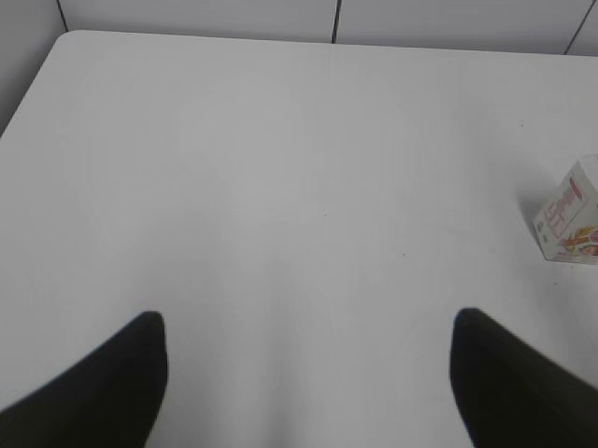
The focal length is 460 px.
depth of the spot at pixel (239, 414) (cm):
33
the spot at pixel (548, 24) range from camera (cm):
67
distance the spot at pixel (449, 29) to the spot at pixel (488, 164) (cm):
27
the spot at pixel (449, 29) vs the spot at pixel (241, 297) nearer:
spot at pixel (241, 297)
